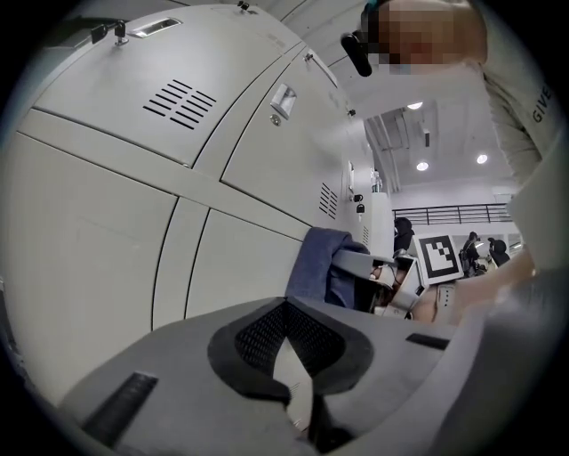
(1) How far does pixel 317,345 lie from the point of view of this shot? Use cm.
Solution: Somewhere near 6.6 centimeters.
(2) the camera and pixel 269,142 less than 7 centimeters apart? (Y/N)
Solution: N
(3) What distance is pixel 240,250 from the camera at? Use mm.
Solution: 146 millimeters.
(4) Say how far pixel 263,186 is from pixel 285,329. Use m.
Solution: Straight line: 0.160 meters.
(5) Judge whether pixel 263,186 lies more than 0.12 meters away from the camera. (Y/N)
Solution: Y
